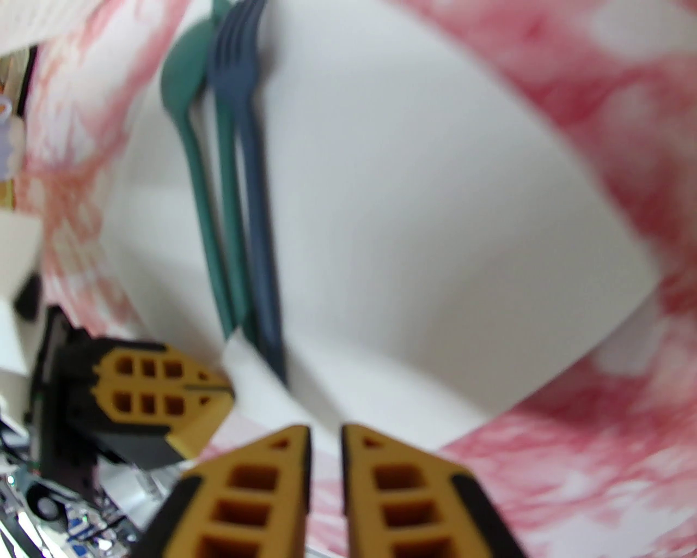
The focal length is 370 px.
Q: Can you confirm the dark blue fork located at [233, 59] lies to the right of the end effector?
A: no
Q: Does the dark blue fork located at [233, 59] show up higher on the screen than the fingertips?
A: yes
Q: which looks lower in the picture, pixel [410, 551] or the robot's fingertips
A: pixel [410, 551]
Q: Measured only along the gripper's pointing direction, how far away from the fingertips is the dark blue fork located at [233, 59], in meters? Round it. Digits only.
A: 0.06
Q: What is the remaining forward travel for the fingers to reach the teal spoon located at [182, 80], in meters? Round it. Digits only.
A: 0.08
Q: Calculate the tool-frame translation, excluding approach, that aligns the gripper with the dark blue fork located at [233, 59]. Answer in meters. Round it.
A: 0.03 left and 0.10 up
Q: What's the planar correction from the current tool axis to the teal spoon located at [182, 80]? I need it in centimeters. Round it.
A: 6 left and 9 up
